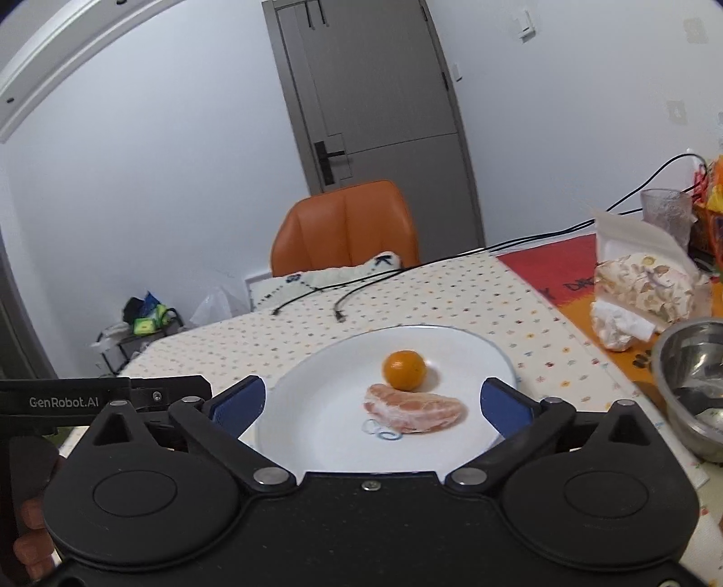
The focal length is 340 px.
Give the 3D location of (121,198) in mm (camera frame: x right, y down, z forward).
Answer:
(-1523, -608, 1578)

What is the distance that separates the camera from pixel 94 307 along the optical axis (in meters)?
1.78

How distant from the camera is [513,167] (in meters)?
1.26

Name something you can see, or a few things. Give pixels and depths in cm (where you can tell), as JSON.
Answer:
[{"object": "tissue pack", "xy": [642, 289], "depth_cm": 26.9}, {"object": "peeled pink pomelo segment", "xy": [414, 413], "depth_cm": 24.2}, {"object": "steel bowl", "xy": [692, 384]}, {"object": "glass", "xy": [667, 212]}, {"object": "white plate", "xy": [316, 407], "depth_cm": 29.9}]

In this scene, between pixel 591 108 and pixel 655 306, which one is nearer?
pixel 655 306

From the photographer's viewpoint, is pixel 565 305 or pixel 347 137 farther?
pixel 347 137

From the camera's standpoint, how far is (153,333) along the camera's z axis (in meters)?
1.65

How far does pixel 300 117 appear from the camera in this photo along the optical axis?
1.55 m

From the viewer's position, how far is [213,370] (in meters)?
0.44

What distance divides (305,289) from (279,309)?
337 millimetres

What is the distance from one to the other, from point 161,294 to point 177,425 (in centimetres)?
215.5

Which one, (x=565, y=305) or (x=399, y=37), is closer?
(x=565, y=305)

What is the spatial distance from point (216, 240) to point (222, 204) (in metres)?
0.21

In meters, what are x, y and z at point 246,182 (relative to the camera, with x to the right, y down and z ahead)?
(-0.670, -0.624, 1.656)

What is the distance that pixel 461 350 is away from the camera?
0.30 metres

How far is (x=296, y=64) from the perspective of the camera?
56.74 inches

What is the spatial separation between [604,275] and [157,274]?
214.8 cm

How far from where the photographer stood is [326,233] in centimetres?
102.7
